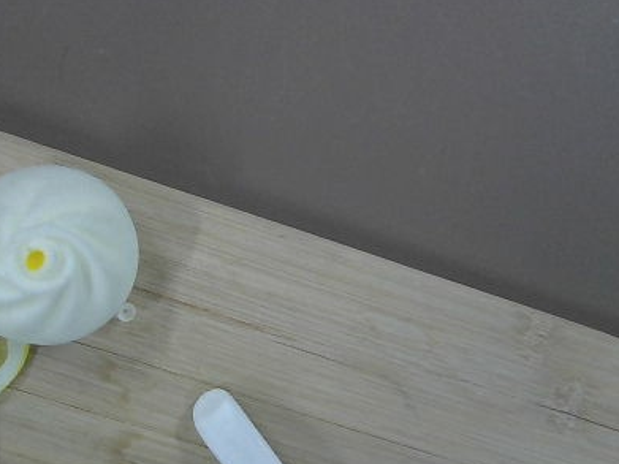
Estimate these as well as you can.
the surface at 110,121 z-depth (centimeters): 28
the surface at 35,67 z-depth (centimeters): 28
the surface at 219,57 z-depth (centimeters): 28
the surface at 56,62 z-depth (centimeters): 28
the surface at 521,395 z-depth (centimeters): 28
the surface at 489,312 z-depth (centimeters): 28
